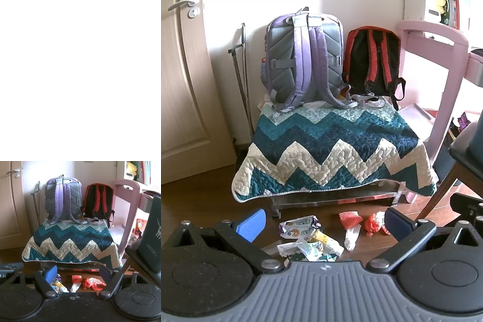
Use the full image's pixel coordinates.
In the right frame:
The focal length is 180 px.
<question>Estimate the distance from the camera to the purple backpack located at (x=302, y=59). Measure in millimetres. Roughly is fine. Use a full sentence.</question>
<answer>From where the picture was taken, the purple backpack located at (x=302, y=59) is about 599 millimetres away.</answer>
<question>Estimate the distance from the camera to the pink desk located at (x=457, y=73). Measure in millimetres. Roughly is fine. Use a full sentence.</question>
<answer>From where the picture was taken, the pink desk located at (x=457, y=73) is about 429 millimetres away.</answer>
<question>Estimate the distance from the camera to the surface at (x=384, y=109). Measure in millimetres. Roughly is fine. Use a full sentence.</question>
<answer>From where the picture was taken, the surface at (x=384, y=109) is about 775 millimetres away.</answer>
<question>Estimate the distance from the camera to the red-black backpack located at (x=373, y=62). Measure in millimetres. Roughly is fine. Use a full sentence.</question>
<answer>From where the picture was taken, the red-black backpack located at (x=373, y=62) is about 756 millimetres away.</answer>
<question>Estimate the distance from the camera to the red-striped wrapper located at (x=350, y=228). Measure in millimetres. Roughly is fine. Use a full sentence.</question>
<answer>From where the picture was taken, the red-striped wrapper located at (x=350, y=228) is about 760 millimetres away.</answer>
<question>Estimate the distance from the camera to the surface at (x=441, y=207). Measure in millimetres. Roughly is fine. Use a full sentence.</question>
<answer>From where the picture was taken, the surface at (x=441, y=207) is about 826 millimetres away.</answer>
<question>I wonder if the zigzag quilt located at (x=332, y=151) is further away from the camera than the surface at (x=290, y=215). (yes/no)</question>
<answer>No</answer>
<question>How far back from the lens is the chair leg located at (x=441, y=191)? Measure in millimetres. Roughly is fine. Use a full sentence.</question>
<answer>The distance from the camera to the chair leg located at (x=441, y=191) is 568 millimetres.</answer>
